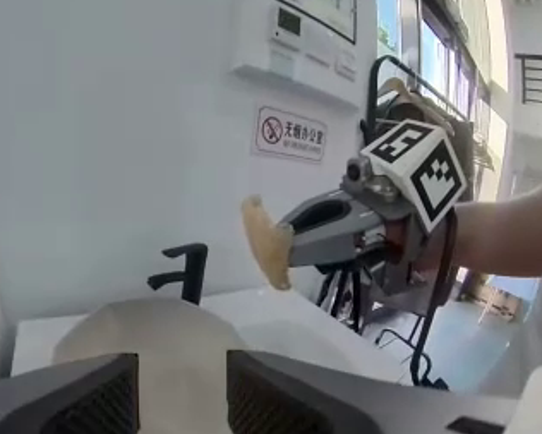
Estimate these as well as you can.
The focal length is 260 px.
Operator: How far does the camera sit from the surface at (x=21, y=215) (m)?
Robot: 0.321 metres
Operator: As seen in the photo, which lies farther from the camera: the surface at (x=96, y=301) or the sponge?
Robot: The surface at (x=96, y=301)
